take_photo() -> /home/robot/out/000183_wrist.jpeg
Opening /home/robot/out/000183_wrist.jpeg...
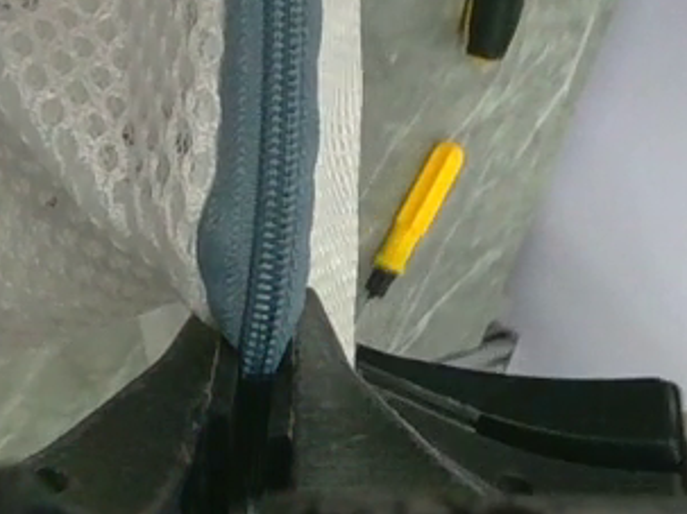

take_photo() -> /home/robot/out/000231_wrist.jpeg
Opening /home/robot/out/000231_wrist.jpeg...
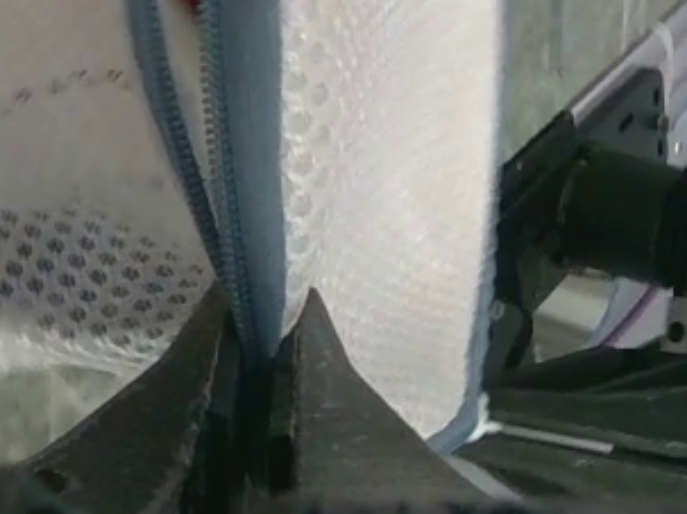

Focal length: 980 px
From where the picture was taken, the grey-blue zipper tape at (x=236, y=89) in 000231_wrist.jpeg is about 12.9 cm away.
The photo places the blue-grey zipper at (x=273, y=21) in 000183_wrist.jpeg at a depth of 10.3 cm.
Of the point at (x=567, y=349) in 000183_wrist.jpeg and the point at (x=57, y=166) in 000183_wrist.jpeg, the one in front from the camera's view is the point at (x=57, y=166) in 000183_wrist.jpeg.
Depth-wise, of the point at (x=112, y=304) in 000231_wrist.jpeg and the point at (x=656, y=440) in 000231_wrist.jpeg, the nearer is the point at (x=112, y=304) in 000231_wrist.jpeg.
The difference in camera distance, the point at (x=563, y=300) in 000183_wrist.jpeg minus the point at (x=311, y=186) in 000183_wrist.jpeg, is 68.6 cm.
